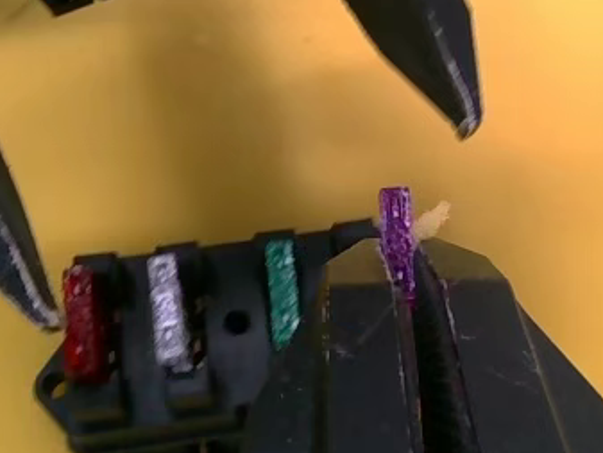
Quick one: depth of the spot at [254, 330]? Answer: 5.4 in.
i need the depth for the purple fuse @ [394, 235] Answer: 3.7 in.
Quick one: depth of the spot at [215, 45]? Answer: 7.5 in.
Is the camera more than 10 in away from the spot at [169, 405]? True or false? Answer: False.
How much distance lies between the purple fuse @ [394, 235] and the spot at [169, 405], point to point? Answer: 2.4 in.
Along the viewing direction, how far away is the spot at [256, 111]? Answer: 7.1 in.
